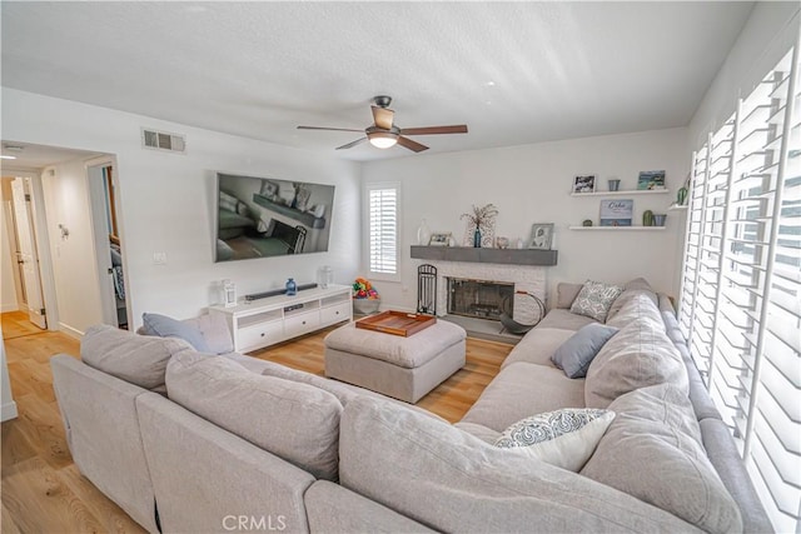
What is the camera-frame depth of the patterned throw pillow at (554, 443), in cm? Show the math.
Opposite edges: (494, 443), (615, 414)
True span across the view ≈ 38.2 cm
Span in pixels = √((615 − 494)² + (443 − 414)²) = 124 px
Focal length ≈ 370 px
Distance = focal length × true span / span in pixels = 370 × 38.2 / 124 = 114.0 cm
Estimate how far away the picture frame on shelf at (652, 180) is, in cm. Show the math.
Opposite edges: (637, 181), (665, 179)
True span across the view ≈ 30.6 cm
Span in pixels = √((665 − 637)² + (181 − 179)²) = 28 px
Distance = focal length × true span / span in pixels = 370 × 30.6 / 28 = 404.4 cm
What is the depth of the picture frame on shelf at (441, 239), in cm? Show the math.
Opposite edges: (429, 238), (452, 239)
True span across the view ≈ 34.1 cm
Span in pixels = √((452 − 429)² + (239 − 238)²) = 23 px
Distance = focal length × true span / span in pixels = 370 × 34.1 / 23 = 548.6 cm
